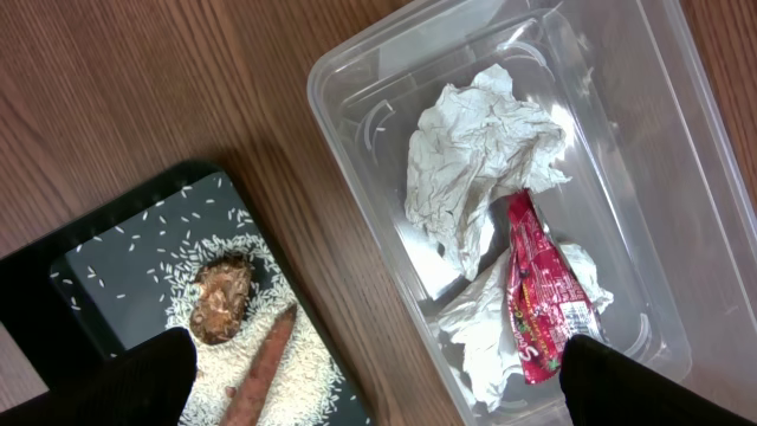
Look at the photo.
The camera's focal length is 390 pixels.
how far r the fingers from the brown stick
9.6 inches

How far does the red wrapper sit to either side of the jaws?
Right 4.9 inches

How deep is the red wrapper relative to the fingertips, in the gripper's pointing direction?
5.6 inches

